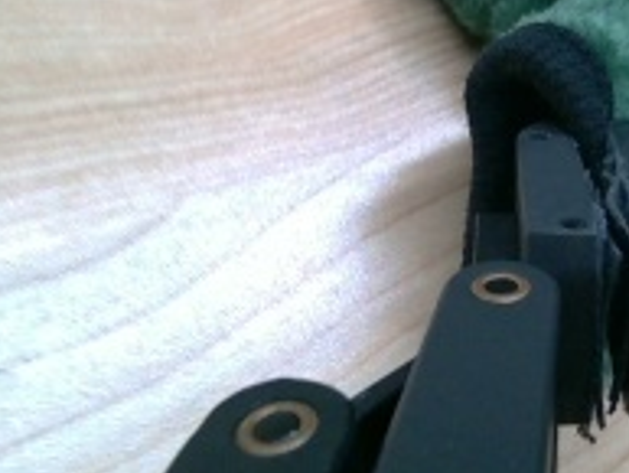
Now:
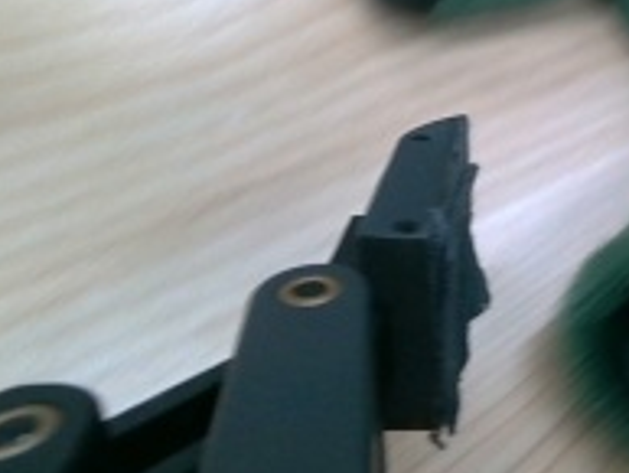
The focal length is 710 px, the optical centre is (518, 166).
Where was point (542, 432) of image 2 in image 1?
out of view
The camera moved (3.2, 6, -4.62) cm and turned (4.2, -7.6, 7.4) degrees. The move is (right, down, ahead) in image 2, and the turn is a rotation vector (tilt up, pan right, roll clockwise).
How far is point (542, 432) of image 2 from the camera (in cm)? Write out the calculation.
In image 1: out of view, so can't triangulate
Depth by eye ≈ 12.3 cm
